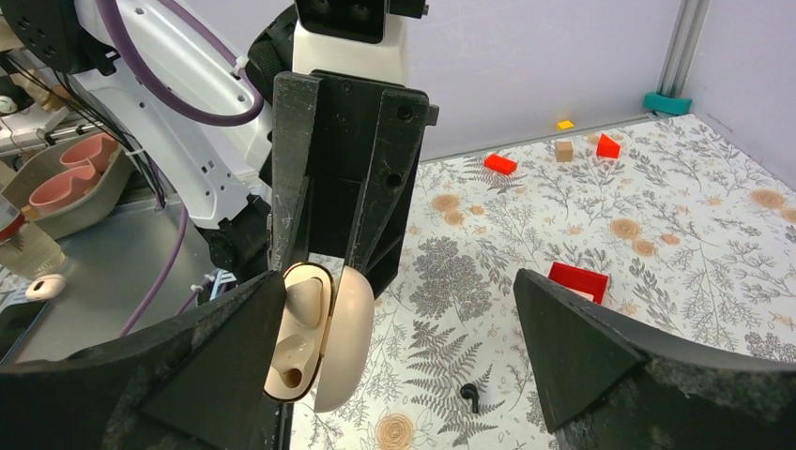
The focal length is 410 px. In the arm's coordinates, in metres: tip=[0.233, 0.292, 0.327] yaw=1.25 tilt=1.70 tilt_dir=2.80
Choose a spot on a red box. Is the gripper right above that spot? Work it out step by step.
Red box: at (576, 279)
Going straight down, the gripper lands: below the image
Gap right in the image ≈ 0.167 m
Gap up in the image ≈ 0.225 m
Image right, in the arm's axes = (cos(yaw), sin(yaw)) = (cos(1.25), sin(1.25)) = (0.315, 0.949)
Image up, in the arm's axes = (-sin(yaw), cos(yaw)) = (-0.949, 0.315)
Move = gap right × image right + gap up × image up = 0.167 × (0.315, 0.949) + 0.225 × (-0.949, 0.315) = (-0.161, 0.229) m
Target = tip + move = (0.233, 0.292) + (-0.161, 0.229) = (0.072, 0.521) m
Distance to move = √((-0.161)² + 0.229²) = 0.280 m
Lined up (within 0.02 m)? 0.280 ≥ 0.02, so no
